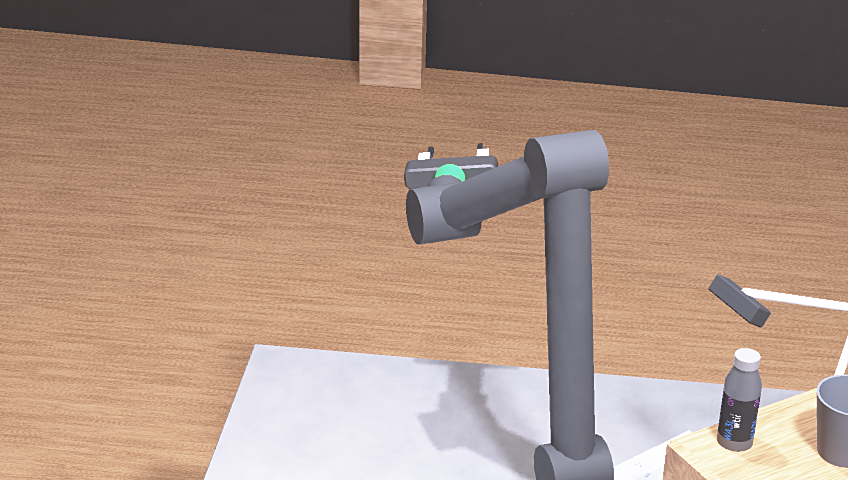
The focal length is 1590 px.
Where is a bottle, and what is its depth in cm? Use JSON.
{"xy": [740, 402], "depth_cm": 189.5}
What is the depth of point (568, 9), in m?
5.119
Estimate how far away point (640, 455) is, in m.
2.339
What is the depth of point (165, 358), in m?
3.806
